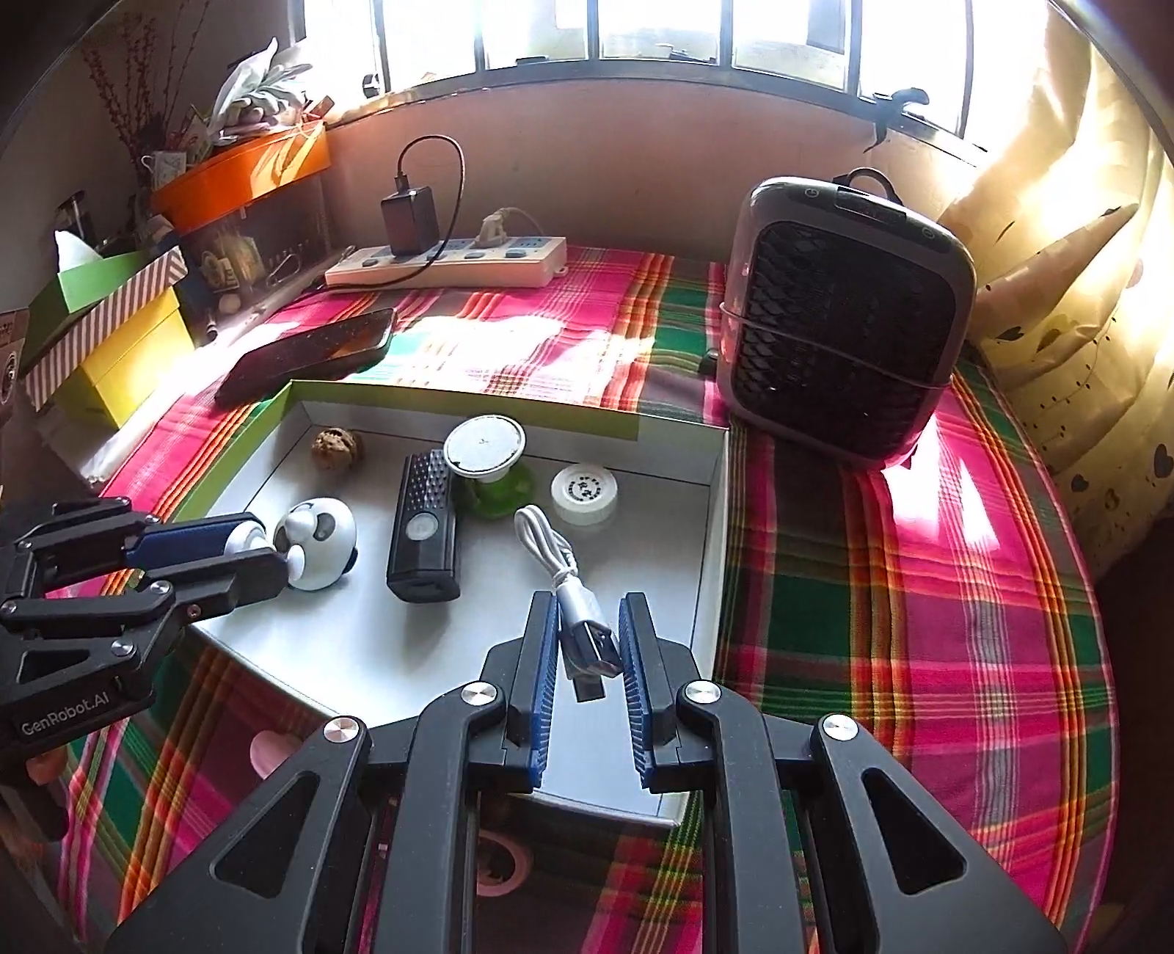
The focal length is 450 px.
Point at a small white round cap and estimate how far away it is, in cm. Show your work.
Pixel: (582, 494)
Opposite edges: (550, 496), (617, 496)
Apparent size = 617 − 550 = 67 px
Physical size ≈ 2.6 cm
Distance from the camera = focal length × physical size ÷ apparent size = 450 × 2.6 ÷ 67 = 17.5 cm
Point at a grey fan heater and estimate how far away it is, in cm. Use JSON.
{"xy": [843, 315], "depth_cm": 15.6}
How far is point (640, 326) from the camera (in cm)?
30.5
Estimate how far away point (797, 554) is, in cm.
17.8
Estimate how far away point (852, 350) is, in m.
0.163
